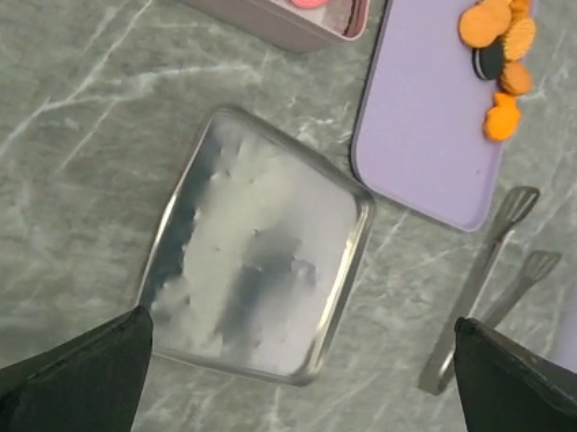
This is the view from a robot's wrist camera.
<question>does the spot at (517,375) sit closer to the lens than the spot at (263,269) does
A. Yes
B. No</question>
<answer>A. Yes</answer>
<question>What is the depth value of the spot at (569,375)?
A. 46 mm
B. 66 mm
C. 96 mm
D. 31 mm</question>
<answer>C. 96 mm</answer>
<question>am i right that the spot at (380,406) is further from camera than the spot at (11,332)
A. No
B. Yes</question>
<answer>B. Yes</answer>
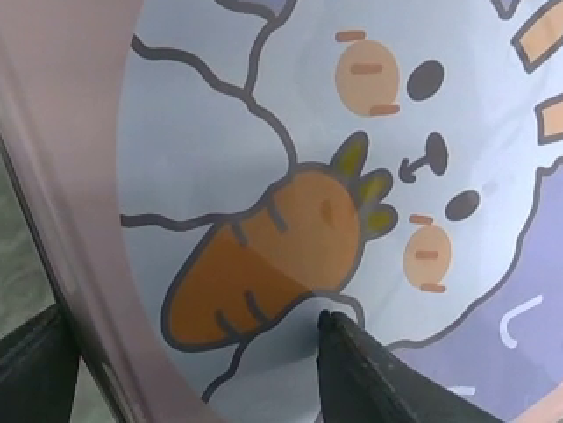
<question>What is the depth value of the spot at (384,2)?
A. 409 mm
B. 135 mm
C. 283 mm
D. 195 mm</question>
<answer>B. 135 mm</answer>
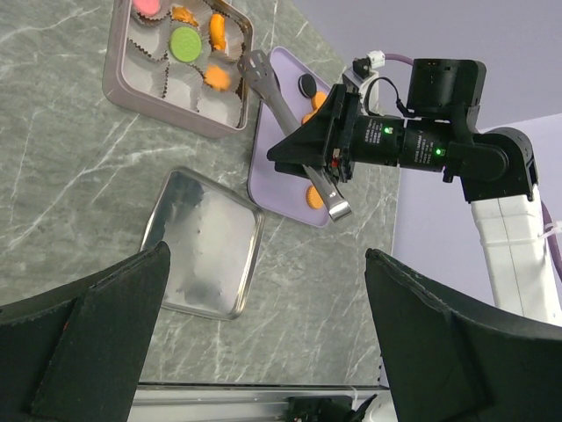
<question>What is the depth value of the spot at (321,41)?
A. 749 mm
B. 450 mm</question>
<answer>A. 749 mm</answer>
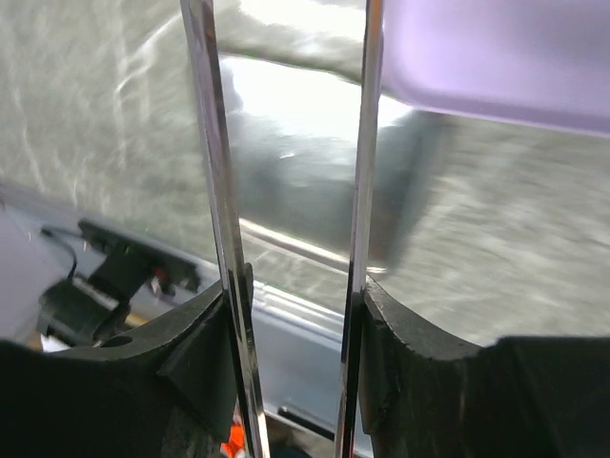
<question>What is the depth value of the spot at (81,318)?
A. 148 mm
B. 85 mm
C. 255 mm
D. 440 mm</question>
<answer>D. 440 mm</answer>
